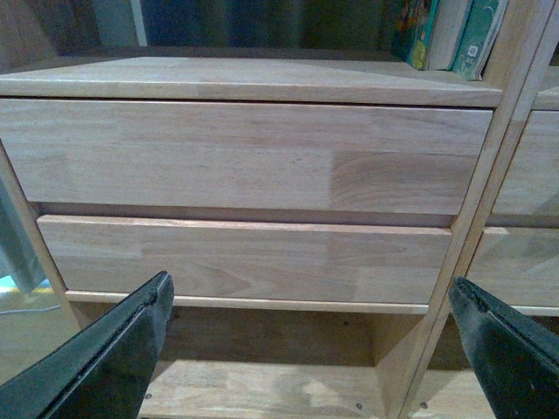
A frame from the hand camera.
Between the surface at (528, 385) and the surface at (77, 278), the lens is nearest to the surface at (528, 385).
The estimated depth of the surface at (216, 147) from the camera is 40.0 centimeters.
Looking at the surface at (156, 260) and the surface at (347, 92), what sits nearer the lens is the surface at (347, 92).
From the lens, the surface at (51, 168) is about 43.1 centimeters away.
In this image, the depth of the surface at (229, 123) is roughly 38.4 centimeters.
